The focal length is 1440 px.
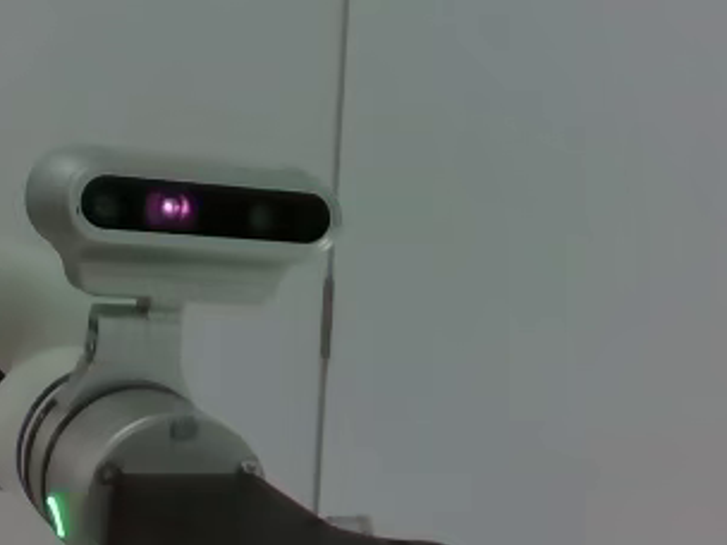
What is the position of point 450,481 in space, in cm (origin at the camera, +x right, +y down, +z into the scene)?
(4.8, 11.5, 80.7)

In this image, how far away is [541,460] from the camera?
817 mm

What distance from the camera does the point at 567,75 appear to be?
0.791 metres

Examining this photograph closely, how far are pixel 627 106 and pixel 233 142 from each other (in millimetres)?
219

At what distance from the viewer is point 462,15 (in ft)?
2.538

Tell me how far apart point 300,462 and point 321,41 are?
0.227 metres

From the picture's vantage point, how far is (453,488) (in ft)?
2.650

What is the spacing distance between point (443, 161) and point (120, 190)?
40.1cm

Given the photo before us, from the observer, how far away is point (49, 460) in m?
0.421

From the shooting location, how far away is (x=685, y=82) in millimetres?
805

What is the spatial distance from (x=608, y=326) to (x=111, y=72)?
1.008 feet

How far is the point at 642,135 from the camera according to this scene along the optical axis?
804mm

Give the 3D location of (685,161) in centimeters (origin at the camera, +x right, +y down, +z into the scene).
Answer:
(17.8, -6.2, 81.1)

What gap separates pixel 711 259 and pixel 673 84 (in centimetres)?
10.1

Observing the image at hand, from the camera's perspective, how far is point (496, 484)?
813mm

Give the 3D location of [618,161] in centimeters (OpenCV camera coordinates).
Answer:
(14.0, -6.2, 80.4)

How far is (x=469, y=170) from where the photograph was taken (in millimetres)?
787

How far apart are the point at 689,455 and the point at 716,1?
25.4 centimetres
